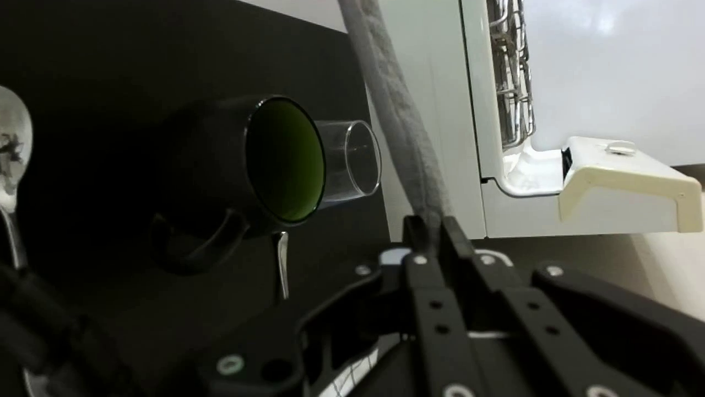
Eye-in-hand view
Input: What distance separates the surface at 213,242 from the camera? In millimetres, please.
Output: Somewhere near 237 millimetres.
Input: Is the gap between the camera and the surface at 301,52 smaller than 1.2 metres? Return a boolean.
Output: True
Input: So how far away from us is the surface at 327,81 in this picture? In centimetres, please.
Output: It's 53.0 centimetres away.
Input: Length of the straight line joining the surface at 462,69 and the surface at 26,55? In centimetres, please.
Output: Around 59.9 centimetres.
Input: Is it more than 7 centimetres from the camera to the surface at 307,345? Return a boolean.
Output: True
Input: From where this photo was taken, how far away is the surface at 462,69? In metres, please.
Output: About 0.682 metres from the camera.
